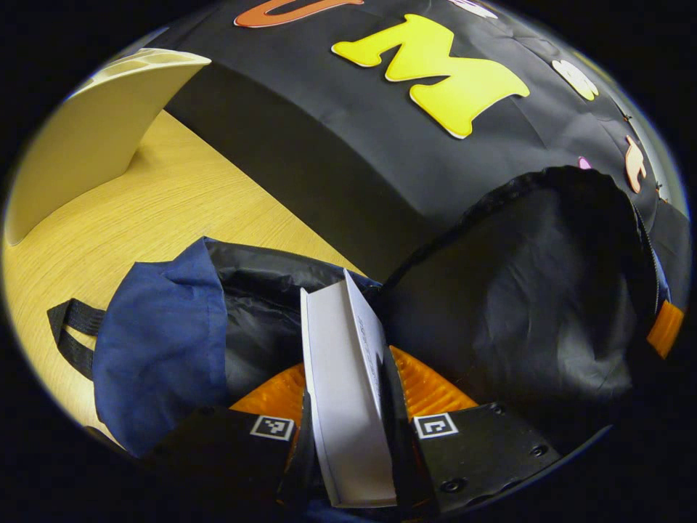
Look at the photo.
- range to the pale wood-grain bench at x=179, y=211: 21.5 centimeters.
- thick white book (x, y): x=348, y=407
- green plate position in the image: Can't see any green plate.
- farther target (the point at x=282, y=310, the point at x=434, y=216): The point at x=434, y=216.
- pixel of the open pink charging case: No open pink charging case in this image.
